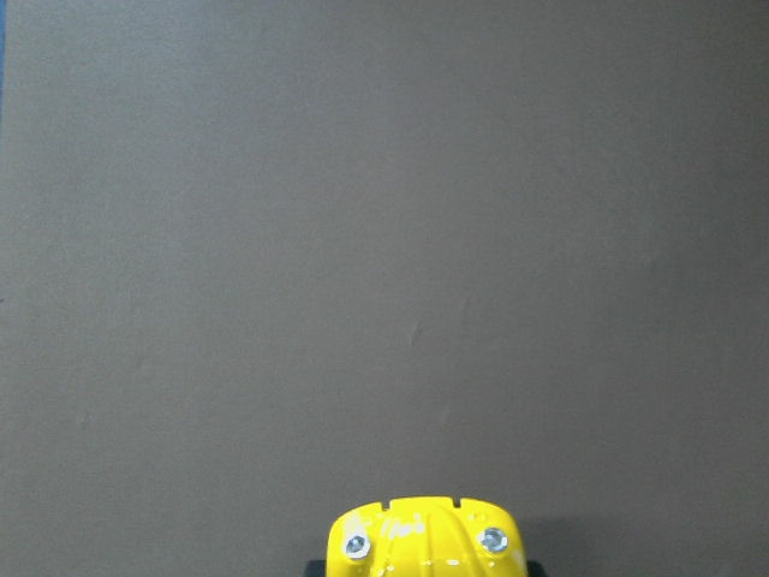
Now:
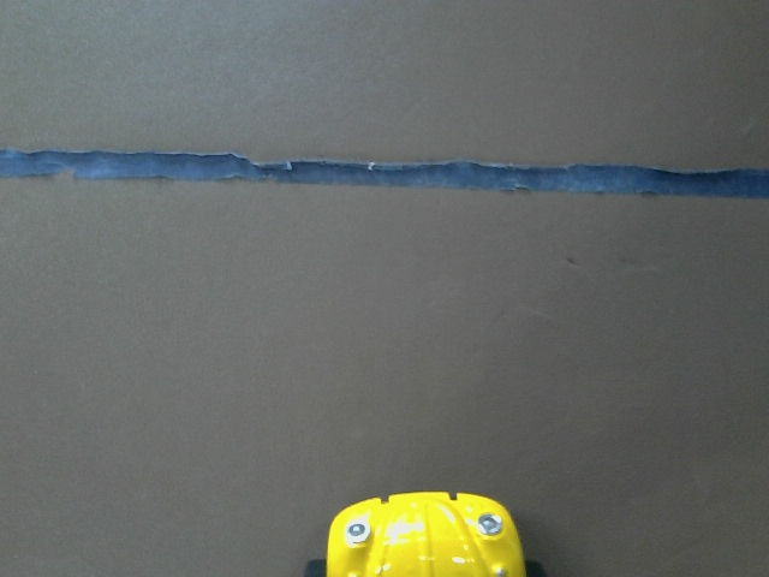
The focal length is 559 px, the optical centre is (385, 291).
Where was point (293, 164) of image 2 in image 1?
out of view
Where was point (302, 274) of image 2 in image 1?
out of view
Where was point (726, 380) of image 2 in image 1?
out of view
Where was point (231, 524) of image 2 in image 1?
out of view
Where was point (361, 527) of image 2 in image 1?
moved
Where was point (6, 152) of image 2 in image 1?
out of view
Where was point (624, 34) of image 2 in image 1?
[597, 480]
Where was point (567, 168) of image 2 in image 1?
out of view
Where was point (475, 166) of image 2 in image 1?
out of view
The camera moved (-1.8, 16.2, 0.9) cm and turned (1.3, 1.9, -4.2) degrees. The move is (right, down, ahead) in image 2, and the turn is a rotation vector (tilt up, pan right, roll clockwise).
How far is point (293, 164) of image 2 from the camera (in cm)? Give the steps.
In image 1: out of view, so can't triangulate
Depth ~ 17.7 cm
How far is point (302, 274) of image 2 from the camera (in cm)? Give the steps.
In image 1: out of view, so can't triangulate
Depth ~ 17.1 cm
